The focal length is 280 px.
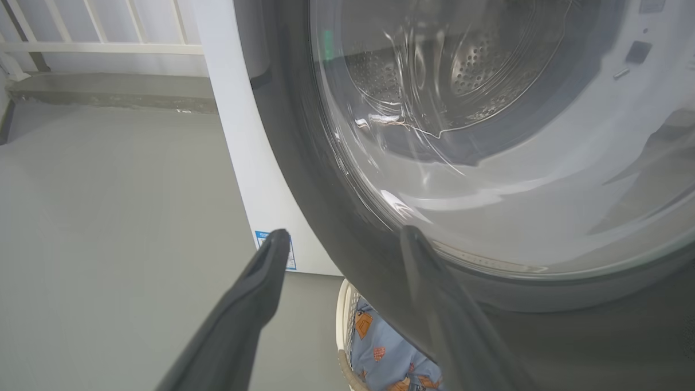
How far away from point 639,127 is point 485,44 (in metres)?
0.20

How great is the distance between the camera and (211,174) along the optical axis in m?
0.81

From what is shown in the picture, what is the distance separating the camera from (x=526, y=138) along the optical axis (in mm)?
358

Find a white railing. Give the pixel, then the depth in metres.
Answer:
(101, 43), 1.052 metres

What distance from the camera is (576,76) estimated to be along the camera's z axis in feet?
0.99

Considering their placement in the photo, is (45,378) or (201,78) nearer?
(45,378)

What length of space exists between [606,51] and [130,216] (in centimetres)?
91.2

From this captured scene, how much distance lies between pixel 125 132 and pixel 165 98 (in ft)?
0.63

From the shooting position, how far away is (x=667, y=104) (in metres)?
0.29

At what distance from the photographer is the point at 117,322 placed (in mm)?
492

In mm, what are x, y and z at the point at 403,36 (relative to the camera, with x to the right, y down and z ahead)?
(66, -186, 324)

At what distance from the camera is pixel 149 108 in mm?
1096

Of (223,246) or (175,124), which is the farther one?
(175,124)

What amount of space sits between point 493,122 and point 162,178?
2.718ft

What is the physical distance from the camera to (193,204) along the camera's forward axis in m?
0.72

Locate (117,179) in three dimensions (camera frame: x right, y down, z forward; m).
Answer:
(-0.635, -0.045, 0.777)

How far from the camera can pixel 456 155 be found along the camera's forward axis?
15.42 inches

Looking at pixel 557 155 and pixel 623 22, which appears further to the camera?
pixel 557 155
